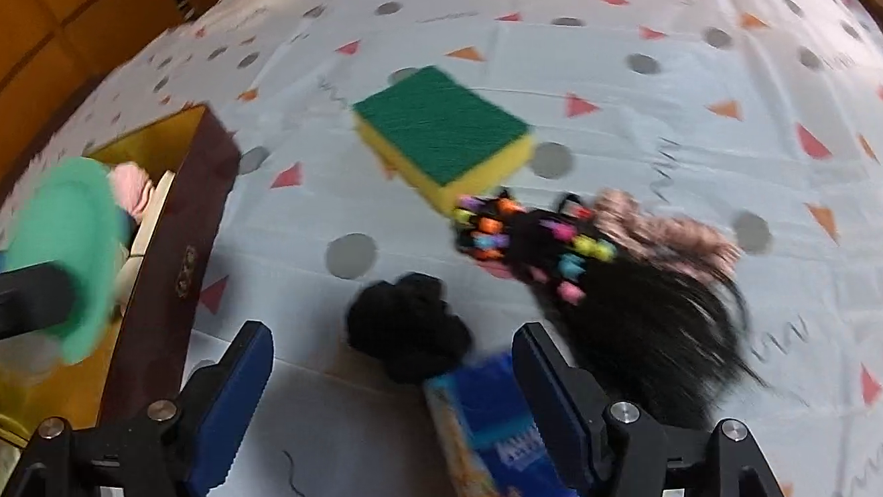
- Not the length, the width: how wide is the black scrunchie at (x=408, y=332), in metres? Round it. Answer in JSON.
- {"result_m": 0.04}
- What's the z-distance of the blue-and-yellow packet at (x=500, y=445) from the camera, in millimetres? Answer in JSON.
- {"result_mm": 133}
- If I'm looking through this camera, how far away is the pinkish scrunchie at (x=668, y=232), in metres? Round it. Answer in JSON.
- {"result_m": 0.18}
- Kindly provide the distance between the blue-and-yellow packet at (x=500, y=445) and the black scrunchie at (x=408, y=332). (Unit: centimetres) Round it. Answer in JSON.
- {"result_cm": 6}
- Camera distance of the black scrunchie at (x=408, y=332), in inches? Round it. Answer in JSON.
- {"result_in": 7}
